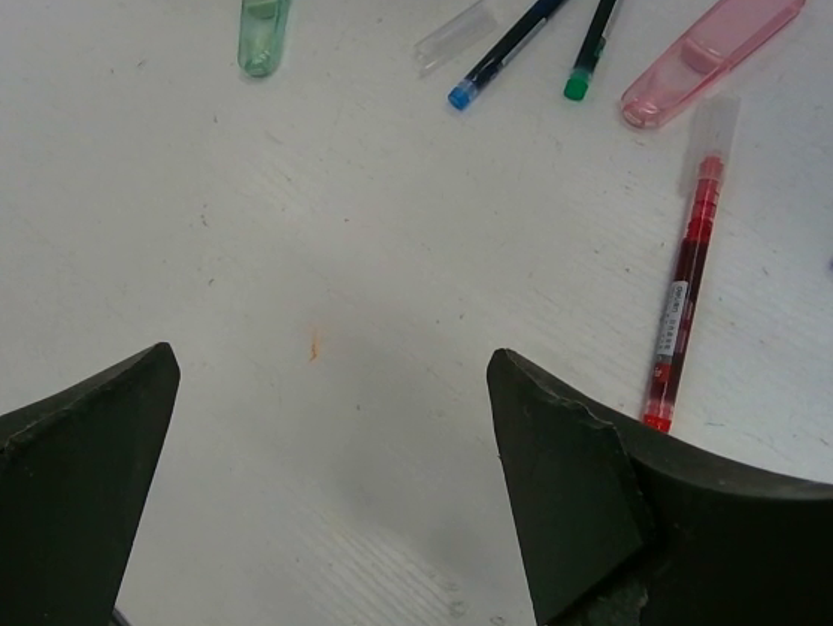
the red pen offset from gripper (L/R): 15.7 cm right.
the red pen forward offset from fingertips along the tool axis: 13.0 cm.
